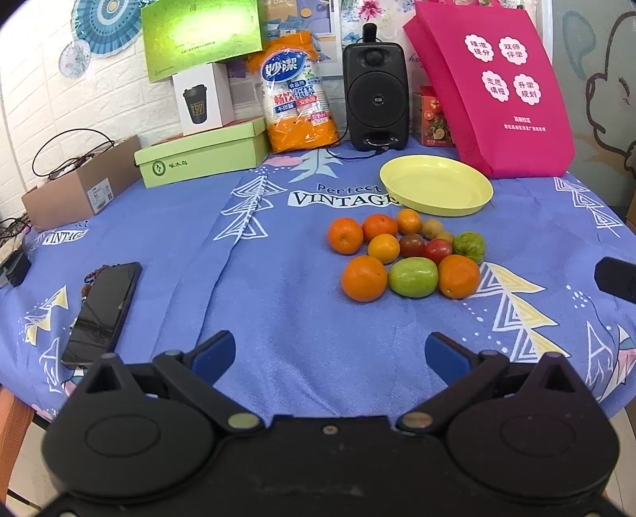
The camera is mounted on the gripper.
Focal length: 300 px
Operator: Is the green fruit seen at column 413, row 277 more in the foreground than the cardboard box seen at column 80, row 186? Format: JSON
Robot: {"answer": true}
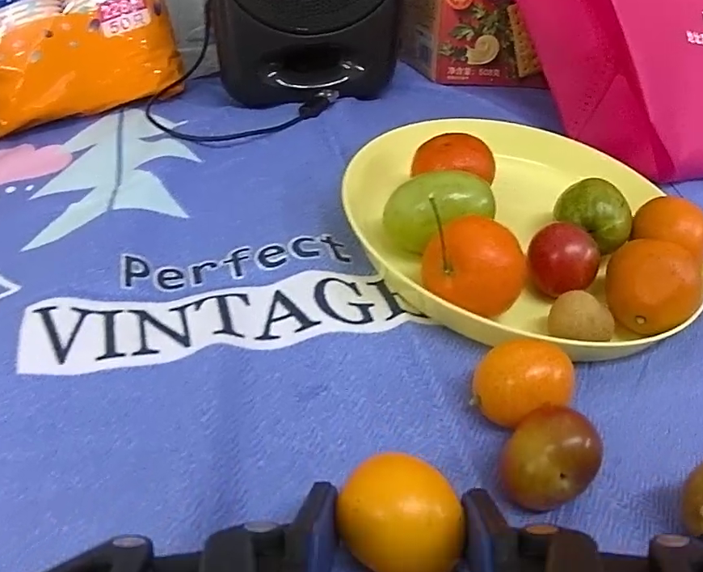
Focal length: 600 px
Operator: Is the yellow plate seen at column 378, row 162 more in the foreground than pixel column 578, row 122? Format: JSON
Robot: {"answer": true}
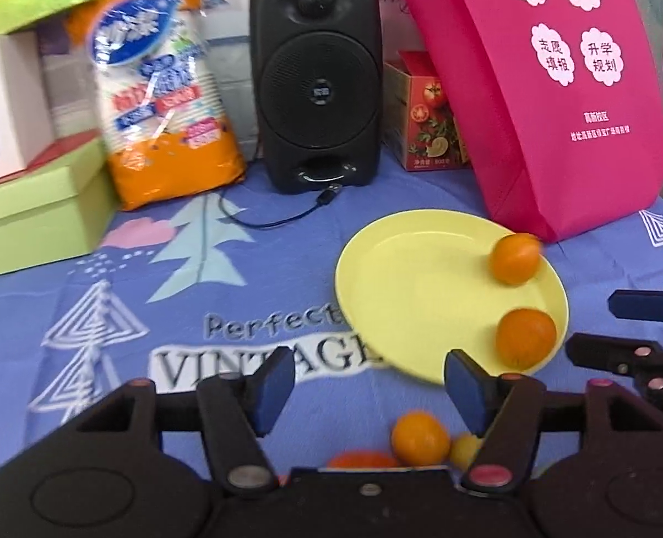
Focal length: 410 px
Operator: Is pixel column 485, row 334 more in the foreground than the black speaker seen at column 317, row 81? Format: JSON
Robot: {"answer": true}
